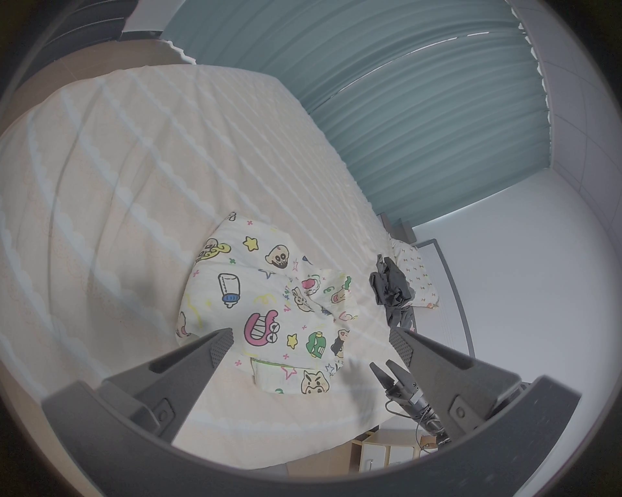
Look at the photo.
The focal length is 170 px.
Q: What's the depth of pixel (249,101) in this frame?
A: 41.6 cm
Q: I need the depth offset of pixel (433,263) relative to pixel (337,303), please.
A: 115.2 cm
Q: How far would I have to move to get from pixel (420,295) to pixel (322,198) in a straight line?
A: 117.5 cm
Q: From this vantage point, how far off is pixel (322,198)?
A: 57.3 cm
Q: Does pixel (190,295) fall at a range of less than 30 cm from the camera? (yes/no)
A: yes
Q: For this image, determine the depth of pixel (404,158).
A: 129.3 cm
